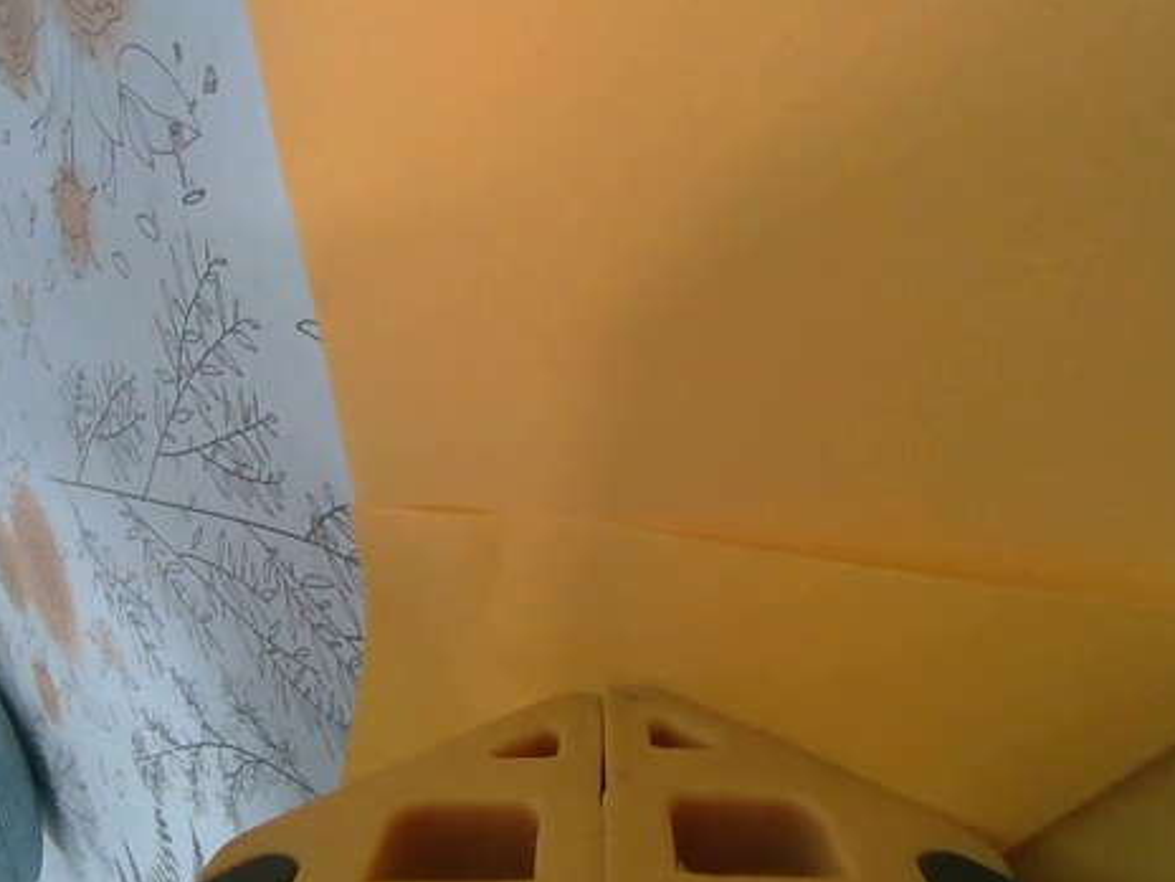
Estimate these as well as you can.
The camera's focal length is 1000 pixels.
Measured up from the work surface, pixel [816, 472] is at 0.0 centimeters.
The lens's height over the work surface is 5.7 centimeters.
